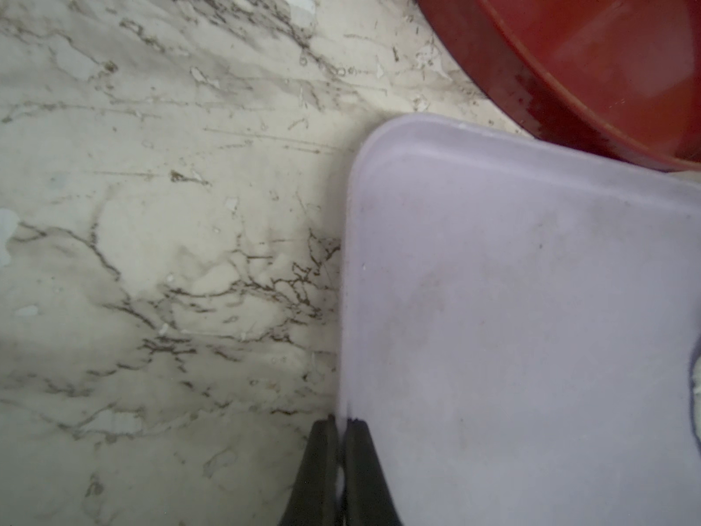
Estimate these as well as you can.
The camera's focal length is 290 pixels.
What distance is there between the surface at [28, 76] and the surface at [334, 202]?

9.9 cm.

What distance is there between the surface at [35, 205] and the surface at [491, 184]?

15.6 cm.

What distance is there between the surface at [568, 115] and the surface at [70, 271]?

18.3 cm.

Depth order question: does the surface at [568, 115] come after the surface at [227, 459] going away from the camera? Answer yes or no.

Yes.

